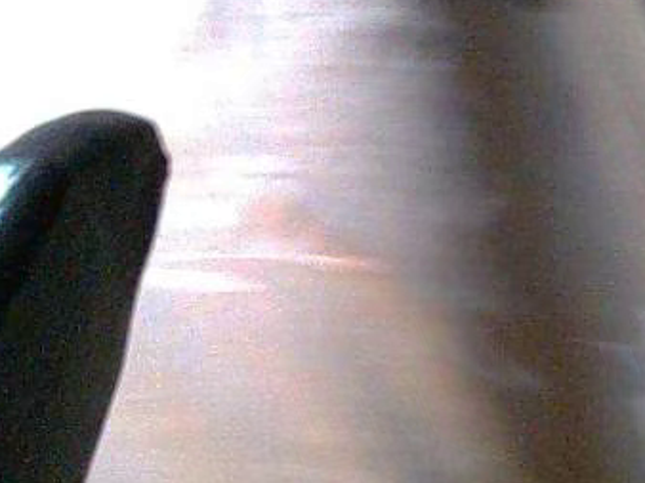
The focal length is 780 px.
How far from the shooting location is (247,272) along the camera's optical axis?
247 millimetres

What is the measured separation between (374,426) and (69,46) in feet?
0.838

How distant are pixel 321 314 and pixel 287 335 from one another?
1.2 centimetres

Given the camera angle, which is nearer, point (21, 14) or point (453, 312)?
point (453, 312)

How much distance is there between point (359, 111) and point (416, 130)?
0.024 metres

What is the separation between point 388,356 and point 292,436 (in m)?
0.035

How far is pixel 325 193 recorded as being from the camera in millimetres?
267

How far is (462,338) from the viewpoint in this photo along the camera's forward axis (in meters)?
0.228

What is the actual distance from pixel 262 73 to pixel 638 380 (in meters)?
0.222

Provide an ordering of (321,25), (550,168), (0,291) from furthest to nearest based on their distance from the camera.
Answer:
(550,168) → (321,25) → (0,291)

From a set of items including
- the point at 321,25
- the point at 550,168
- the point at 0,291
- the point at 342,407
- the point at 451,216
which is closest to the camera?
the point at 0,291

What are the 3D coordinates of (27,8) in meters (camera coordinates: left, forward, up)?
(0.149, 0.405, 0.119)

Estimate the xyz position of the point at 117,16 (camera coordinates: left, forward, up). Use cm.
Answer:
(9.8, 38.0, 10.9)

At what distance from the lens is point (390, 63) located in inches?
12.65

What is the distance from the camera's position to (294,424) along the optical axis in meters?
0.206

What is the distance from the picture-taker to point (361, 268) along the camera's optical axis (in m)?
0.242

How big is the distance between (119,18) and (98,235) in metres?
0.324

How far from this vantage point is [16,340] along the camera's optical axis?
2.63 inches

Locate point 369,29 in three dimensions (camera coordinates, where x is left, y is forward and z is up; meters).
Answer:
(-0.021, 0.335, 0.094)

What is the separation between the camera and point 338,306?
0.232m

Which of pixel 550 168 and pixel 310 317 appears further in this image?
pixel 550 168

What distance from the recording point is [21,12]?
0.403 meters

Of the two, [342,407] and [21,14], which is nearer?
[342,407]
